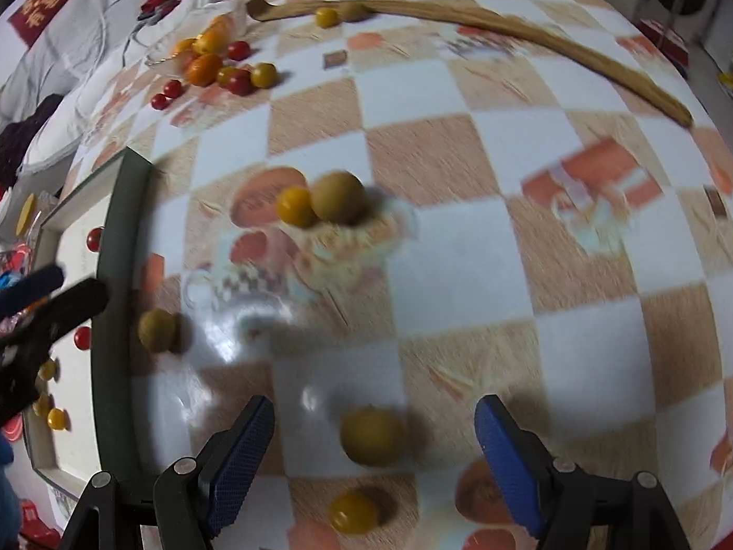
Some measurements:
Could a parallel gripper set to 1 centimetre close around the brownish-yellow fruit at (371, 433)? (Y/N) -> N
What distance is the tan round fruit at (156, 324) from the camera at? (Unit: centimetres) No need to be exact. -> 16 centimetres.
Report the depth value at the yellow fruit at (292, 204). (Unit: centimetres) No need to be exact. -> It's roughly 15 centimetres from the lens.
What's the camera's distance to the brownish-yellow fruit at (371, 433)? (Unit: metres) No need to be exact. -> 0.12 metres from the camera.
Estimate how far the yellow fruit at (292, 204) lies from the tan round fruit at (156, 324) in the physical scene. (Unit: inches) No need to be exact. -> 4 inches or so.
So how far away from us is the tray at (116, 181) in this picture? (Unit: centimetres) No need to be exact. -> 18 centimetres from the camera.
